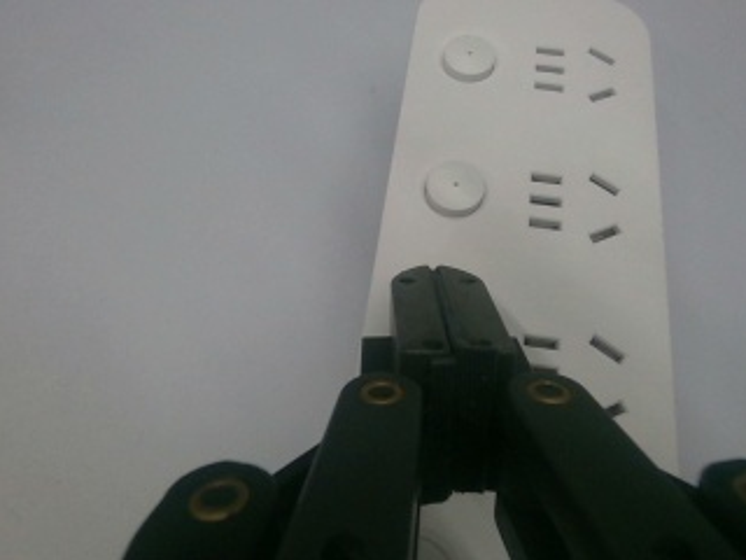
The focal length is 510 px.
Jaw opening for the round button at column 455, row 180?
0.6 inches.
